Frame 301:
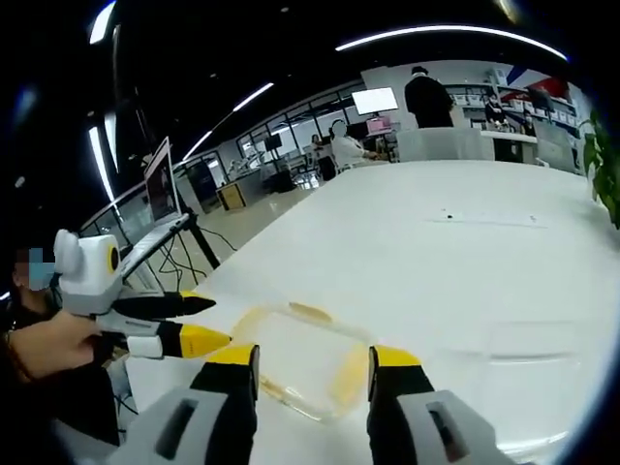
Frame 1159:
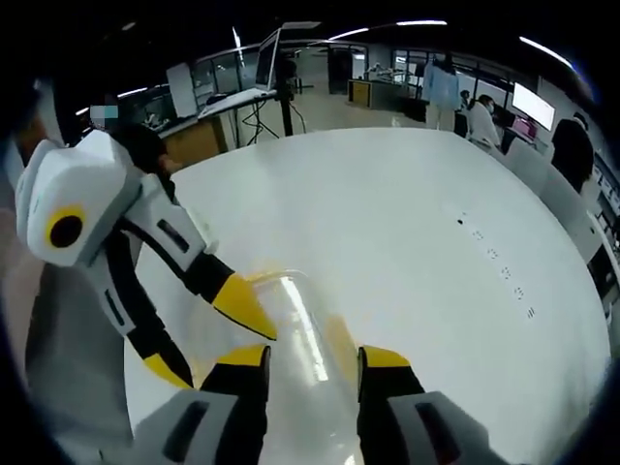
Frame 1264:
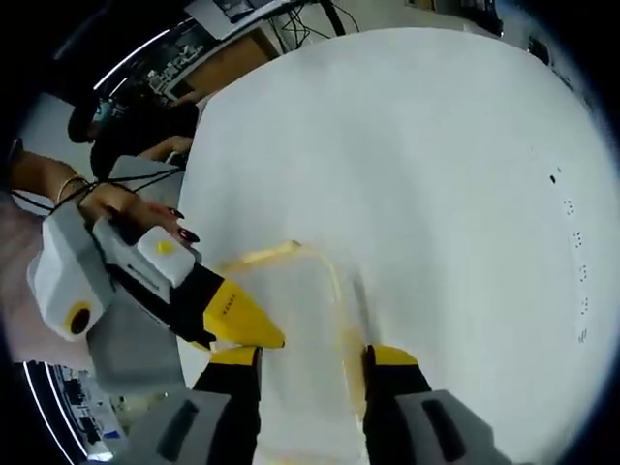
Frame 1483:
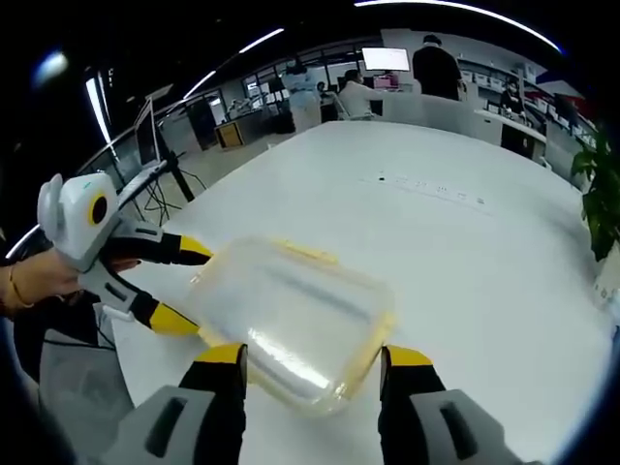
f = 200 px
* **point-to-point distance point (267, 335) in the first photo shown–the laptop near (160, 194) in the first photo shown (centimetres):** 56
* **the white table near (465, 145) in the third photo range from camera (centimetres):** 15
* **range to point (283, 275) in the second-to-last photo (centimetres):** 20
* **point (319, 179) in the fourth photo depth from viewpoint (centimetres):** 42
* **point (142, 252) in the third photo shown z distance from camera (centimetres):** 7
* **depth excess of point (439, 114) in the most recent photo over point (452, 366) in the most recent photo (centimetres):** 46
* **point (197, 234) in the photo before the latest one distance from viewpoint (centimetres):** 27
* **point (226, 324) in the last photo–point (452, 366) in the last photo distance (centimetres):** 24
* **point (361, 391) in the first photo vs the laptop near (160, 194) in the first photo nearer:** point (361, 391) in the first photo
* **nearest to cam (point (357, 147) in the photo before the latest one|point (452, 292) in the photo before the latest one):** point (452, 292) in the photo before the latest one
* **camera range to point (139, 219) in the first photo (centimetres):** 353
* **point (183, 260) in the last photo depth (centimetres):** 19
